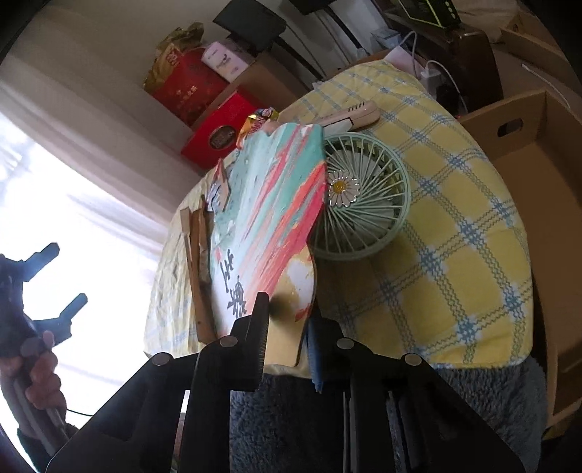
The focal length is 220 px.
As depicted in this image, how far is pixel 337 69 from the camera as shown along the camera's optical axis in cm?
79.5

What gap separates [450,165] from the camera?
0.394ft

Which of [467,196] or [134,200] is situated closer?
[467,196]

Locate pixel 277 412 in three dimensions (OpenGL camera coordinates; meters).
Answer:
(-0.006, -0.118, -0.123)

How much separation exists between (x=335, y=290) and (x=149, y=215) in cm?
58.9

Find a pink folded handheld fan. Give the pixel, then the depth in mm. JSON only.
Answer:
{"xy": [363, 116], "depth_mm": 181}

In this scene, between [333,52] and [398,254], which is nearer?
[398,254]

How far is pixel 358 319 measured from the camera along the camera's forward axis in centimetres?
12.7

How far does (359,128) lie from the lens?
20.0 centimetres

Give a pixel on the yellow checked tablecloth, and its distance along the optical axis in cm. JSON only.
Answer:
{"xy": [455, 226], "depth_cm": 10.4}

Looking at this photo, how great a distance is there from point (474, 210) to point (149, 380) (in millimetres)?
179

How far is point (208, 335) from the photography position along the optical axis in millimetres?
188

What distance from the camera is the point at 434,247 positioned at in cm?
10.9

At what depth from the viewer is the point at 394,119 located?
175mm

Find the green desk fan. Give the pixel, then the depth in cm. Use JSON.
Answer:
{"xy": [363, 197], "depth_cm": 12.6}

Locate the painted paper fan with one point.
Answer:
(269, 219)

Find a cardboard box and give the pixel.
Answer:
(538, 153)

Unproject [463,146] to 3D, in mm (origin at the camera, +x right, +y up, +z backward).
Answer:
(133, 71, -117)

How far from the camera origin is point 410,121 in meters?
0.161

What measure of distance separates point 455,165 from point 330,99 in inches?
8.84

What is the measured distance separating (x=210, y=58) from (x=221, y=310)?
779mm

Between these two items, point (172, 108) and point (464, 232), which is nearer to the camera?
point (464, 232)
